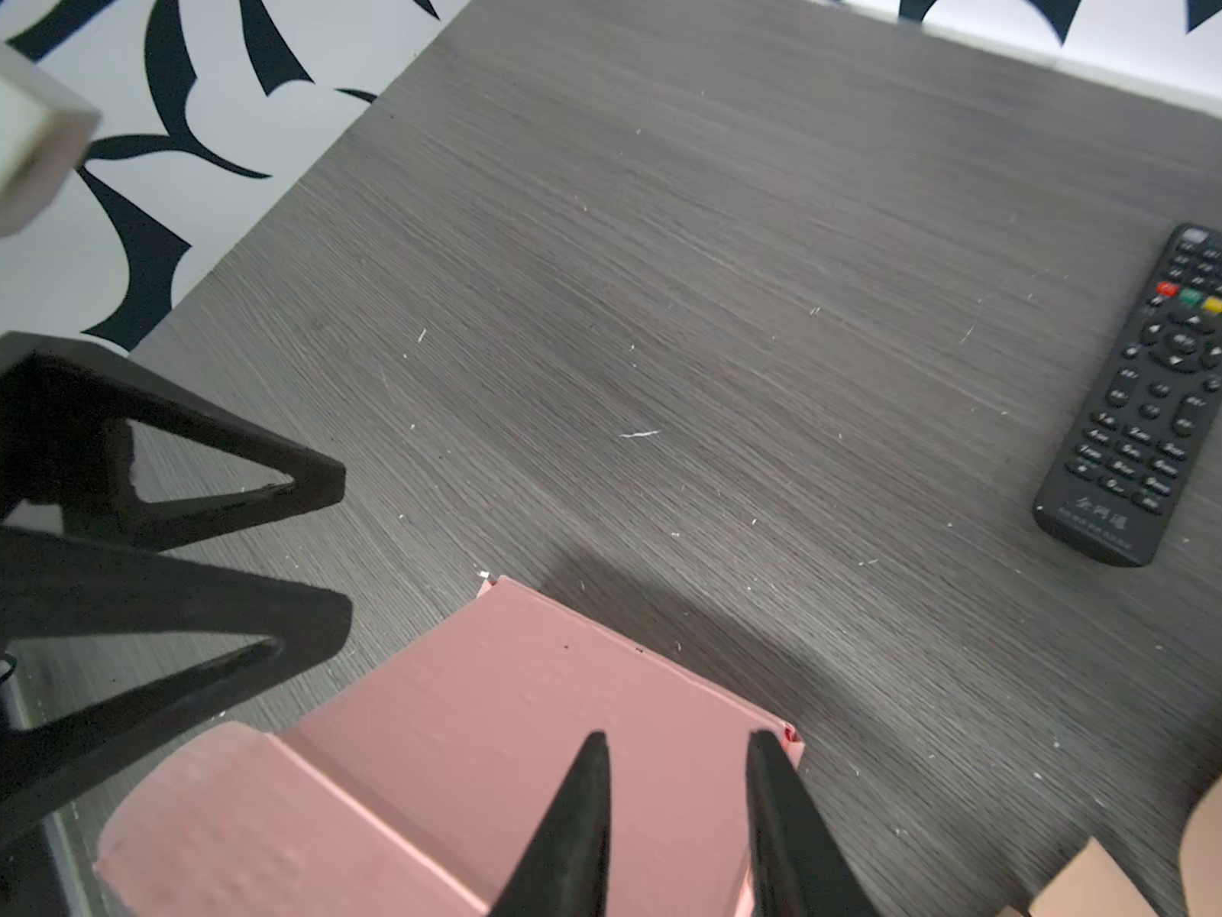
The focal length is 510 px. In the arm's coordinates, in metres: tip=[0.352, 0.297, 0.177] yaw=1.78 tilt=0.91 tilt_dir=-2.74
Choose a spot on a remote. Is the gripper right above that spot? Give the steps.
Remote: pixel (1108, 494)
Where the gripper would land: (761, 724)
Offset right in the picture ≈ 0.153 m
Offset up in the picture ≈ 0.082 m
Picture right, in the arm's axes = (cos(yaw), sin(yaw)) = (cos(1.78), sin(1.78)) = (-0.208, 0.978)
Picture up, in the arm's axes = (-sin(yaw), cos(yaw)) = (-0.978, -0.208)
Move = offset right * picture right + offset up * picture up = 0.153 * (-0.208, 0.978) + 0.082 * (-0.978, -0.208) = (-0.112, 0.133) m
Goal = tip + move = (0.352, 0.297) + (-0.112, 0.133) = (0.240, 0.430) m
Distance to move = sqrt((-0.112)^2 + 0.133^2) = 0.174 m
Lined up (within 0.02 m)? 0.174 >= 0.02, so no
